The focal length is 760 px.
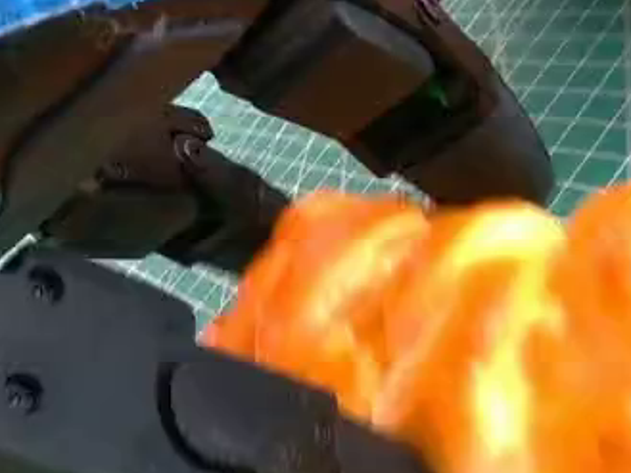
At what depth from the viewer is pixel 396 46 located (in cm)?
11.8

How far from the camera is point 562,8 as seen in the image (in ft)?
0.753

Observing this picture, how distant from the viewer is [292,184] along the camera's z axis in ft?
0.804

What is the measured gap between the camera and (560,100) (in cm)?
20.5

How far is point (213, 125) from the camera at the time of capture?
0.995ft

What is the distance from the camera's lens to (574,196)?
7.12 inches
